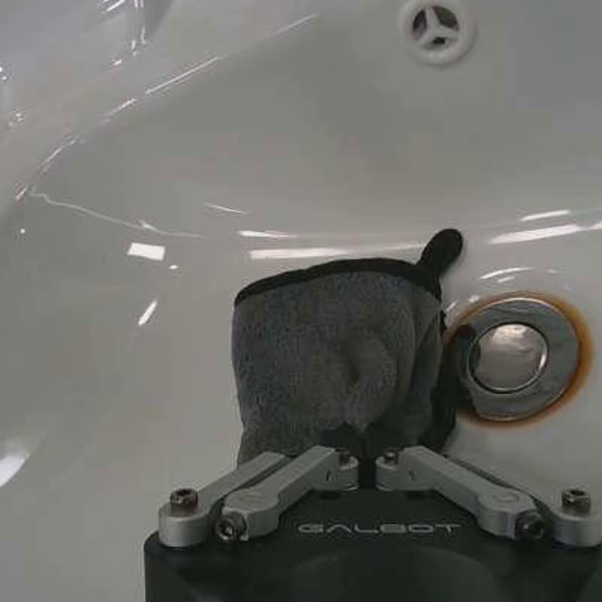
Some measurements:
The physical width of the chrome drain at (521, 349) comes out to 50 millimetres.
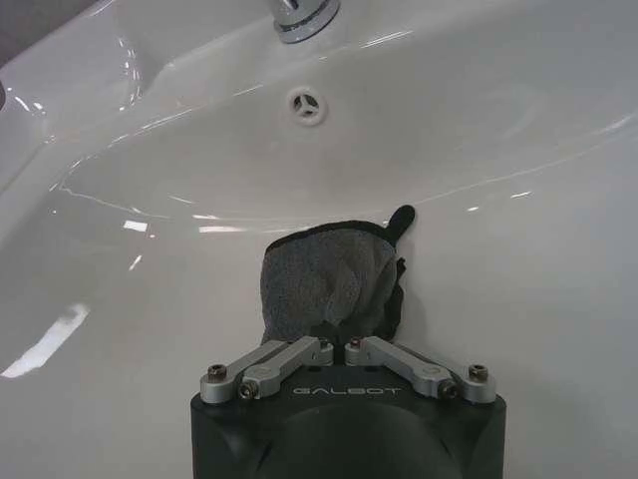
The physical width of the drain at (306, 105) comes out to 27 millimetres.
